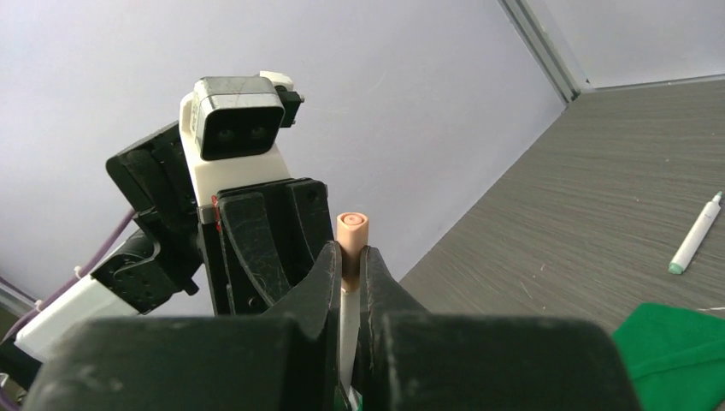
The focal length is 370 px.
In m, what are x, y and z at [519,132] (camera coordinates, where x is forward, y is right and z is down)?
(0.795, 0.348, -0.168)

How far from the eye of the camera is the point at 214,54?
2.030 feet

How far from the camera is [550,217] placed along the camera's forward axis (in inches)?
22.20

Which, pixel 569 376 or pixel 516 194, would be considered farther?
pixel 516 194

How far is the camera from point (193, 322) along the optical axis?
3.4 cm

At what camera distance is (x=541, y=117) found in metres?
0.799

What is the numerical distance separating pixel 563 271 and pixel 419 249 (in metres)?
0.349

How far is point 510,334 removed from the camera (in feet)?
0.109

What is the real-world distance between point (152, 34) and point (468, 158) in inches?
24.39

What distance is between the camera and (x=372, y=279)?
104mm

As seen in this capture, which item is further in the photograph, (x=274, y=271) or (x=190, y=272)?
(x=190, y=272)

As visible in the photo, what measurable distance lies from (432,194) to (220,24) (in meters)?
0.503

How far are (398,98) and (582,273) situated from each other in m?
0.440

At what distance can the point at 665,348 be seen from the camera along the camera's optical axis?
0.327m

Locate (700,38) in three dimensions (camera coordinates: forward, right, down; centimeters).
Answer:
(52.2, 48.7, -24.4)

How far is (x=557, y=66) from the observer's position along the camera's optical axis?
0.759 meters

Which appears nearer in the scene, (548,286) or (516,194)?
(548,286)
